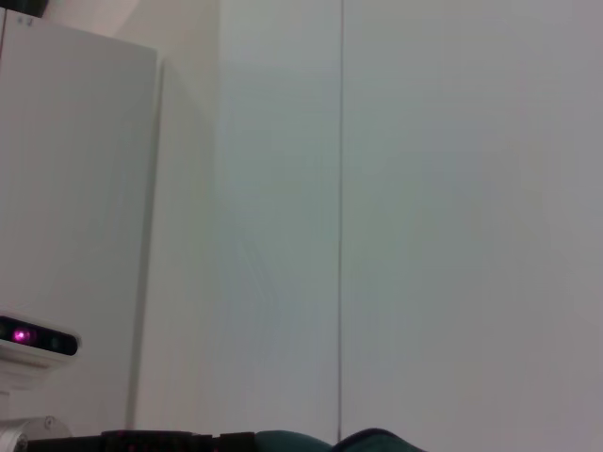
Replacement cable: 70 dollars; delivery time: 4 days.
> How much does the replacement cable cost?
The replacement cable costs 70 dollars.
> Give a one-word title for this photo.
Panels
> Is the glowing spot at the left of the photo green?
Pink
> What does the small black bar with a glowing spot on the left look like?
A camera or sensor
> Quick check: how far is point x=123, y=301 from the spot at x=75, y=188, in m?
Taking depth into account, point x=123, y=301 and the spot at x=75, y=188 are 0.29 m apart.
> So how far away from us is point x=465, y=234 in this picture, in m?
Point x=465, y=234 is at a depth of 0.58 m.
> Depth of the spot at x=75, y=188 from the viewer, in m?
The spot at x=75, y=188 sits 1.33 m from the camera.
